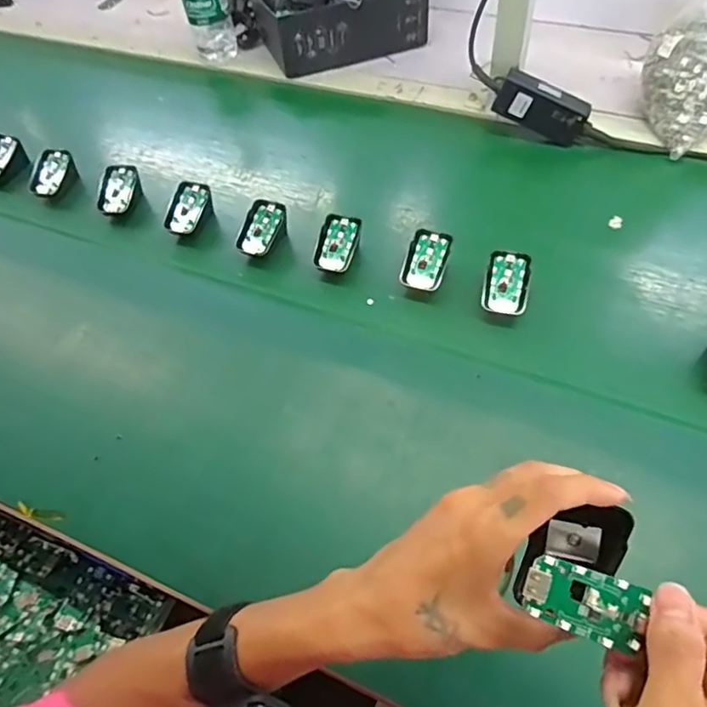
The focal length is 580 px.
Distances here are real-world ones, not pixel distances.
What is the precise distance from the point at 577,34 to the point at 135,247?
783 mm

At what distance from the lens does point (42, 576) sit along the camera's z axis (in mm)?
591

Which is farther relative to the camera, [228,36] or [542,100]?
[228,36]

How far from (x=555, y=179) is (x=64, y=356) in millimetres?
648

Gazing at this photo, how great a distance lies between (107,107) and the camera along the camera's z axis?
1352 millimetres

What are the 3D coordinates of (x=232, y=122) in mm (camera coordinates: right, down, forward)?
(-215, -411, 1034)

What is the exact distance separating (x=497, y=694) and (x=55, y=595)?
427 millimetres

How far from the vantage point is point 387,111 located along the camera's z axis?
870 millimetres

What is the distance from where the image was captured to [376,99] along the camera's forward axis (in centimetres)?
86.9

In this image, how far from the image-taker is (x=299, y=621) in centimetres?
32.0

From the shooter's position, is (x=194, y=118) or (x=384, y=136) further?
(x=194, y=118)

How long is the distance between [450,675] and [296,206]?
1.765 ft

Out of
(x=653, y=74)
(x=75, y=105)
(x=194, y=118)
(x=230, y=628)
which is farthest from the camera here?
(x=75, y=105)

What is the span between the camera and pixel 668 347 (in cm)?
57.7

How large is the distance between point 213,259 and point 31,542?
36.5cm

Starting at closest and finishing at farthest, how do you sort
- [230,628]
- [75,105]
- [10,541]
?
[230,628] → [10,541] → [75,105]

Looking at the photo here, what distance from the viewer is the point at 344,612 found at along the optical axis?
30.7 cm

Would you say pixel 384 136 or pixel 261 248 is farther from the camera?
pixel 384 136

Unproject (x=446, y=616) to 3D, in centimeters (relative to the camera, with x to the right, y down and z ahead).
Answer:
(4.7, 13.2, 29.3)

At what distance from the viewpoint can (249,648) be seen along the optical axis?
326 millimetres

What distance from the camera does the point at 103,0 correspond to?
1116 millimetres

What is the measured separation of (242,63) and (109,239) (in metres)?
0.428

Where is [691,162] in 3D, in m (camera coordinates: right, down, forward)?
(0.428, -0.242, 0.736)
